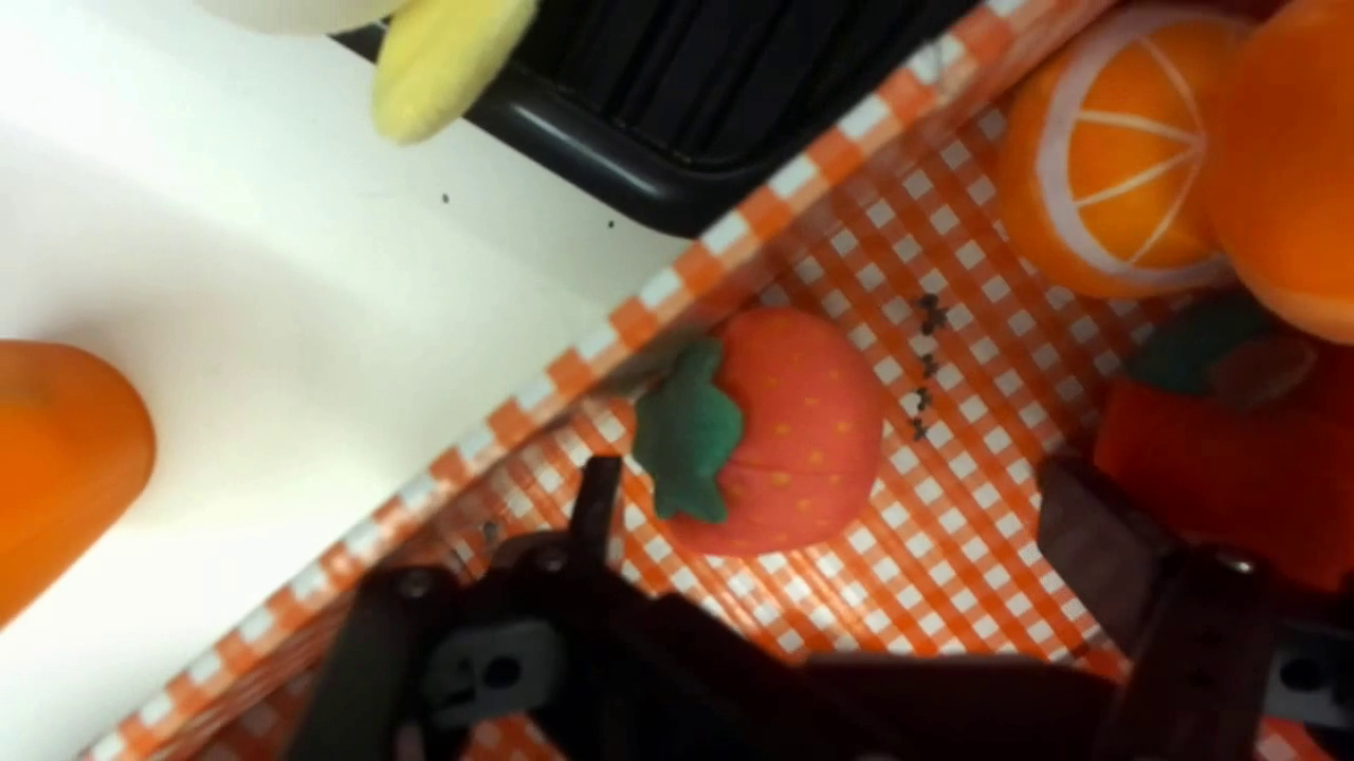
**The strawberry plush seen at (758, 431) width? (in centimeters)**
4.8 cm

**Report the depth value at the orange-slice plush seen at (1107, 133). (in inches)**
5.6 in

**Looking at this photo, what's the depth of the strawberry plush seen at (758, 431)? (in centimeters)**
14.3 cm

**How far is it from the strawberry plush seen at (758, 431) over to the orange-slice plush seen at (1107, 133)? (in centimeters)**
8.4 cm

